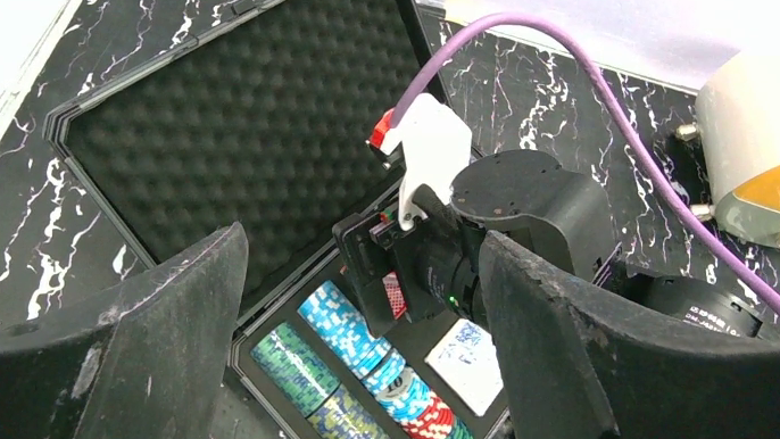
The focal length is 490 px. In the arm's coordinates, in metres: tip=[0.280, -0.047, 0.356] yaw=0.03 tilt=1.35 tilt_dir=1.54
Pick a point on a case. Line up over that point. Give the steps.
Case: at (210, 142)
Going straight down, the gripper lands at: (280, 352)
Offset right in the picture: about -0.071 m
Offset up in the picture: about 0.149 m
Picture right, in the arm's axes = (cos(yaw), sin(yaw)) = (cos(0.03), sin(0.03)) = (1.000, 0.030)
Picture up, in the arm's axes = (-sin(yaw), cos(yaw)) = (-0.030, 1.000)
Move = offset right * picture right + offset up * picture up = -0.071 * (1.000, 0.030) + 0.149 * (-0.030, 1.000) = (-0.075, 0.147) m
Target = tip + move = (0.280, -0.047) + (-0.075, 0.147) = (0.205, 0.100) m
Distance to move = sqrt((-0.075)^2 + 0.147^2) = 0.165 m
Lined up before moving (within 0.02 m)? 0.165 >= 0.02, so no
